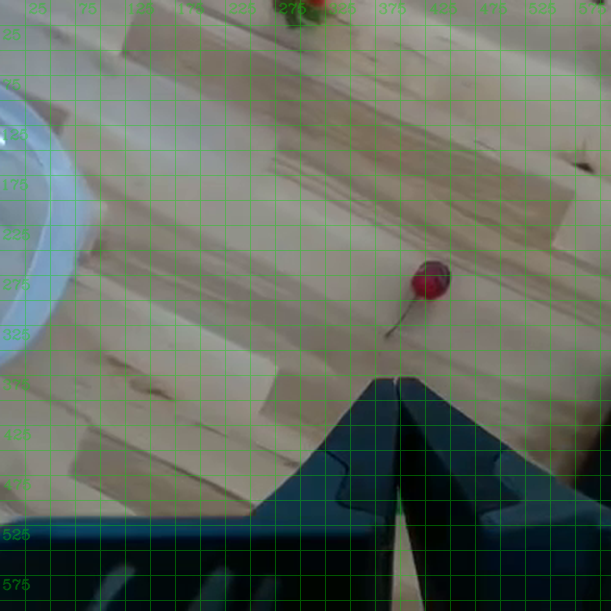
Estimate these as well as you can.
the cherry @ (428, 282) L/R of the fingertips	right
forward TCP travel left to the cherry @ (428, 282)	19.8 centimetres
